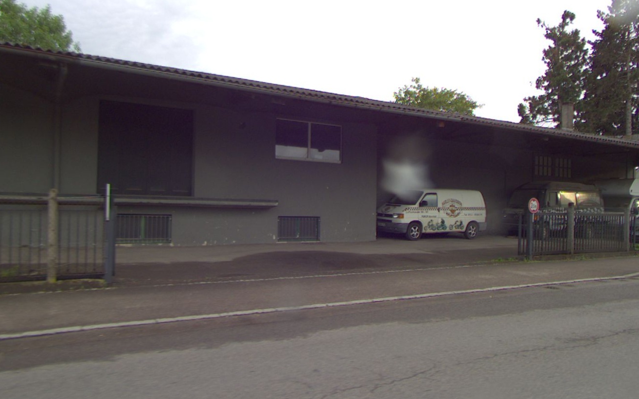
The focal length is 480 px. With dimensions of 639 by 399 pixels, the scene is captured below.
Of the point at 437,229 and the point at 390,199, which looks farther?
the point at 437,229

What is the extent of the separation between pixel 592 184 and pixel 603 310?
17521 mm

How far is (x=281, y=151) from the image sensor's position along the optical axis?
15763 millimetres

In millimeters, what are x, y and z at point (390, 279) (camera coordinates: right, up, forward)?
(1463, -1592, 9908)

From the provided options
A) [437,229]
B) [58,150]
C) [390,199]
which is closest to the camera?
[58,150]

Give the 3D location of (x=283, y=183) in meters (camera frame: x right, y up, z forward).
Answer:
(-1.19, 0.49, 15.67)

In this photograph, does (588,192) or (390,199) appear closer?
(390,199)

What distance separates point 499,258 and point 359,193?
542cm

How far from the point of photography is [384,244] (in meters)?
14.8

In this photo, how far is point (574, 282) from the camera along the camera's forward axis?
1046cm

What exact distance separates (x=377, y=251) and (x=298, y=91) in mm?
4701

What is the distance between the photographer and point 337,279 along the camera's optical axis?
9.54 meters

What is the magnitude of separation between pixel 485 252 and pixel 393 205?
4.37 meters

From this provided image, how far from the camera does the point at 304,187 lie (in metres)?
16.1

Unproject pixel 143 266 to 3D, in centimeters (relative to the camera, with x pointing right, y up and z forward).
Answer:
(-365, -133, 983)

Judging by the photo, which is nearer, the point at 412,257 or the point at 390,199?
the point at 412,257

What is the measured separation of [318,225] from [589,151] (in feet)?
59.1

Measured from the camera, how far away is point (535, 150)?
2430 cm

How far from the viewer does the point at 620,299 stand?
8.39 meters

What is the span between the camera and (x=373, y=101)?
12999mm

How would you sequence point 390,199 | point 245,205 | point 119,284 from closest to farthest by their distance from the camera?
point 119,284 < point 245,205 < point 390,199

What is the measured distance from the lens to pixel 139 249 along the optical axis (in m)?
11.9

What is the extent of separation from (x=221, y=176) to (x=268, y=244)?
255 centimetres
